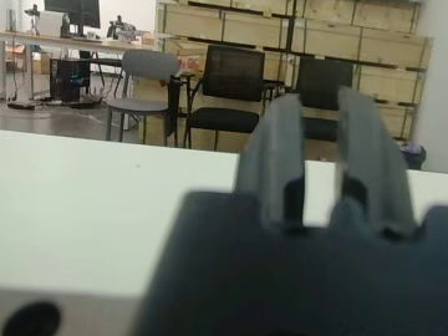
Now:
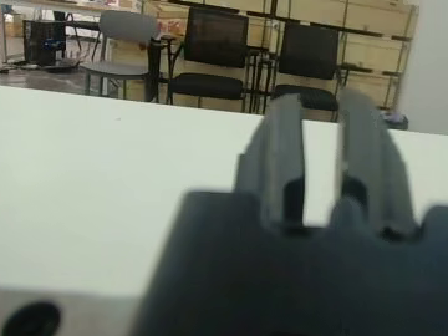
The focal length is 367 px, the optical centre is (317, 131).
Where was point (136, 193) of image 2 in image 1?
[153, 252]
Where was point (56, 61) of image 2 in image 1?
[80, 97]
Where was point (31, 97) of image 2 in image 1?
[54, 145]
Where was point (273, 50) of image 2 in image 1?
[288, 84]
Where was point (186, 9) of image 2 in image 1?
[205, 46]
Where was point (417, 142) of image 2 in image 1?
[438, 185]
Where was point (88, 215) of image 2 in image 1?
[105, 279]
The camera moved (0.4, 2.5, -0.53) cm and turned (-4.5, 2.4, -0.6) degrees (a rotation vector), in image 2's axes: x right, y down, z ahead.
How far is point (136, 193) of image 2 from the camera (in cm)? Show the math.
In image 1: (153, 252)
Lens distortion: small
Without the rotation = (153, 252) rotated by (4.5, -2.4, 0.6) degrees = (137, 221)
Parallax in y = 221 - 193 = 28 px
Pixels from centre = 221 - 131 = 90 px
Depth = (focal length * move down - pixels from centre * move ahead) / parallax = (367 * 2.5 - 90 * (-0.53)) / 28 = (917.5 - (-47.7)) / 28 = 965.2 / 28 = 34.5 cm
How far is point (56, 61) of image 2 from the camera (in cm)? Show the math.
In image 1: (80, 97)
Lens distortion: small
Without the rotation = (80, 97) rotated by (4.5, -2.4, 0.6) degrees = (55, 64)
Parallax in y = 64 - 61 = 3 px, too small to triangulate
Depth: about 390.4 cm
